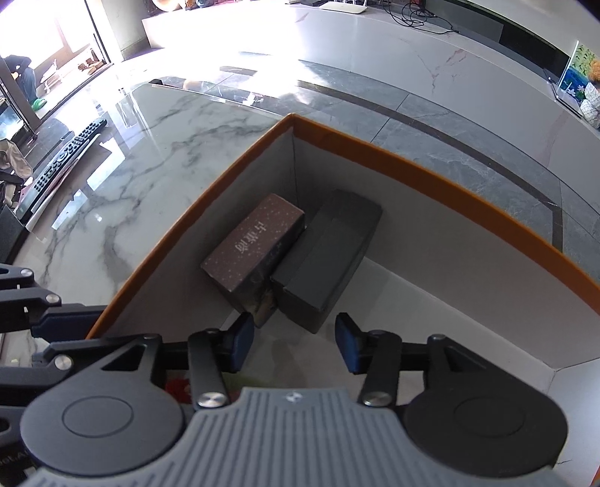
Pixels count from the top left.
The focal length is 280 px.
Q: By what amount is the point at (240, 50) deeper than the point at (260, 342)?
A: Roughly 111.2 cm.
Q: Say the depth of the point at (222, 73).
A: Roughly 124.1 cm.
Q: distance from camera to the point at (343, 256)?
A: Roughly 15.2 cm.
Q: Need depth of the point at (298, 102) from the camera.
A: Roughly 101.9 cm.
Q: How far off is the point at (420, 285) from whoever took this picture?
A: Roughly 20.9 cm.
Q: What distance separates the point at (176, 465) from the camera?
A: Roughly 3.3 cm.
